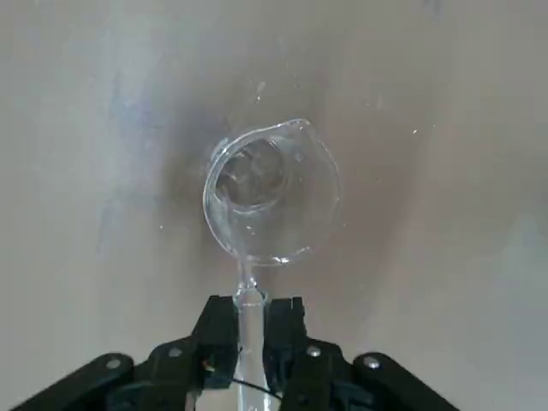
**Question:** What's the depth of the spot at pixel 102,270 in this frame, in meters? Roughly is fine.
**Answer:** 0.26 m

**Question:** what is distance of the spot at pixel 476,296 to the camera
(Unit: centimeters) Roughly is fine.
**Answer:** 37 cm

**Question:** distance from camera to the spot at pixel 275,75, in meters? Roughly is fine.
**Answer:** 0.26 m

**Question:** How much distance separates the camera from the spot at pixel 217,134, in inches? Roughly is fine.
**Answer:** 10 in

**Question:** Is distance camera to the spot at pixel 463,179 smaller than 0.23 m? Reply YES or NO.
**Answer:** NO

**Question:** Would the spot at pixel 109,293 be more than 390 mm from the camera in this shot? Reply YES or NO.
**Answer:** NO

